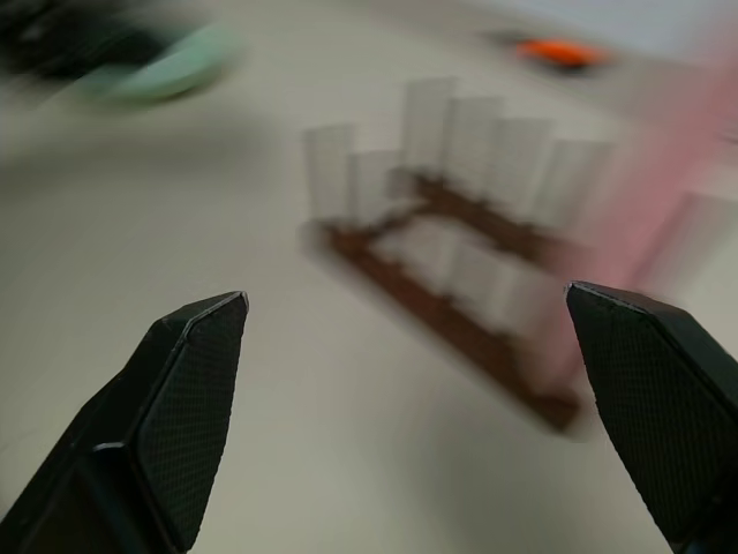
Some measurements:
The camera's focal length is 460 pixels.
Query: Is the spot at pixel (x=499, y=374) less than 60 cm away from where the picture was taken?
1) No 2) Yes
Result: 2
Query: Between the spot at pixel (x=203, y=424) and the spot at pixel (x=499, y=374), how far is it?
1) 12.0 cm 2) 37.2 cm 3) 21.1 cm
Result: 3
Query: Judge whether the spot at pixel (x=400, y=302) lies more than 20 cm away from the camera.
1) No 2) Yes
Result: 2
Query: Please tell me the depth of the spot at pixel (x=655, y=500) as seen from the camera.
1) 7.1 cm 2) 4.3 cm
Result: 1
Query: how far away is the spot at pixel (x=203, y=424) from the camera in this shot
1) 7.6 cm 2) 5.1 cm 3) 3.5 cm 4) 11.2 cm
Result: 1
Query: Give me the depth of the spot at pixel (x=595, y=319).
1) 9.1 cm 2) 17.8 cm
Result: 1
